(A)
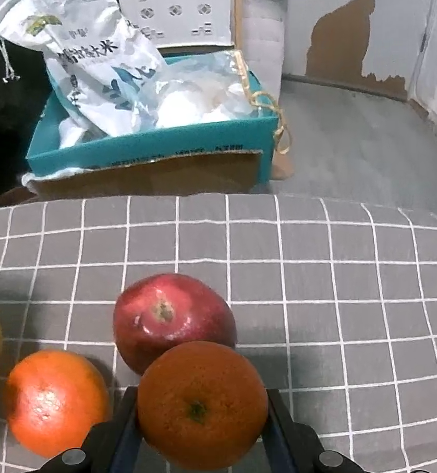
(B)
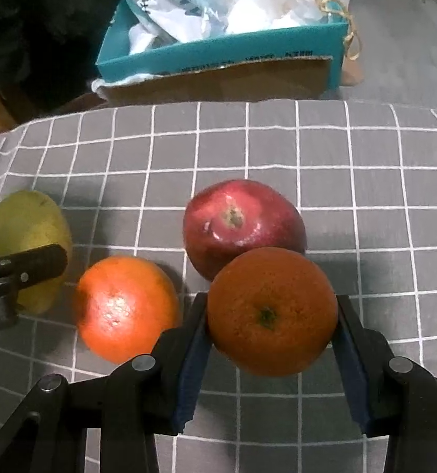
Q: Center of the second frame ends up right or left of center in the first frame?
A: Left.
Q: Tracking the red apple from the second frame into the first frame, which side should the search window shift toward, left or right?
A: Left.
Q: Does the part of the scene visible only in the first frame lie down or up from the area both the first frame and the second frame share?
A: Up.
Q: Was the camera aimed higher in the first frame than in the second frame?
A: Yes.
